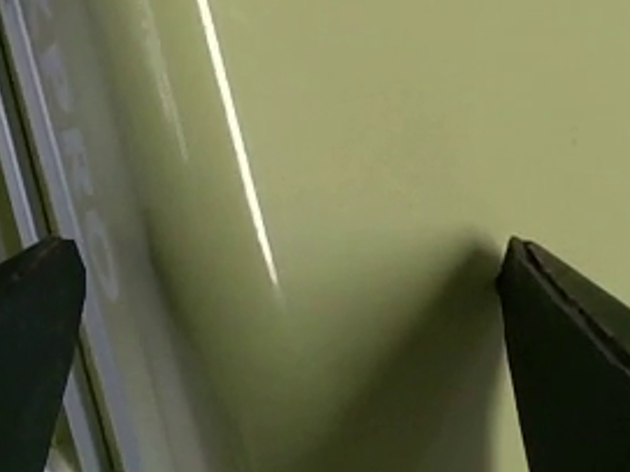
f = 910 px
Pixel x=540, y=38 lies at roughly 0.156 m from the camera.
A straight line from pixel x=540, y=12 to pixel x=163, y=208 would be 0.074 m long.
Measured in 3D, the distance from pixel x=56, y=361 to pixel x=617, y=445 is 0.084 m.
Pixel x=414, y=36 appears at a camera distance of 0.143 m.
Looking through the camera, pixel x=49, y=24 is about 0.155 m away.
